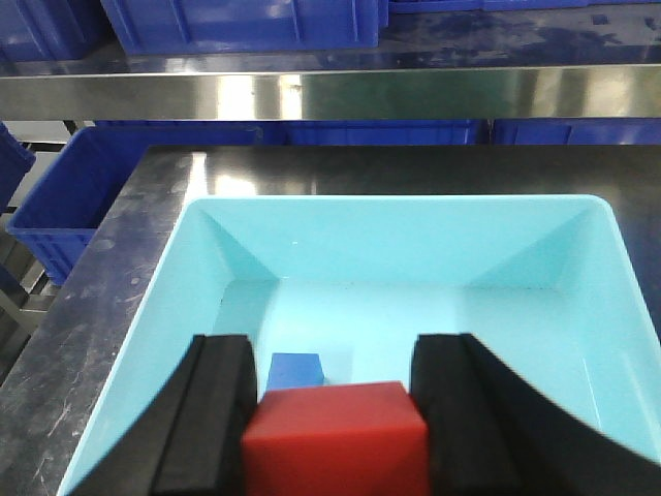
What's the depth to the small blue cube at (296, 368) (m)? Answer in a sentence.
It's 0.365m away.

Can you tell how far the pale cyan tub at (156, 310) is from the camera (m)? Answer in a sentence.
That's 0.345m.

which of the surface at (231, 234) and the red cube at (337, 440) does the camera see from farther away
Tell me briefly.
the surface at (231, 234)

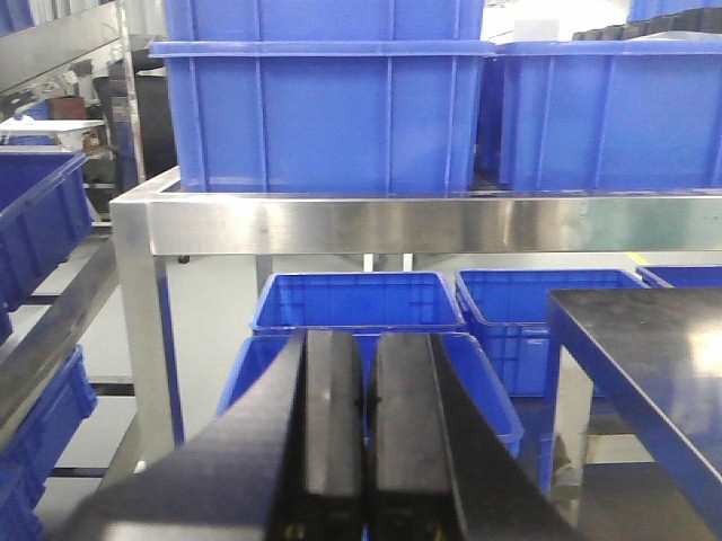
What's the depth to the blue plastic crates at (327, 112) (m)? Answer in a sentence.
It's 0.599m away.

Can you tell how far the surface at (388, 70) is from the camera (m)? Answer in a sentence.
That's 0.575m.

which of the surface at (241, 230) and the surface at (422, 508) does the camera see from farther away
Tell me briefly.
the surface at (241, 230)

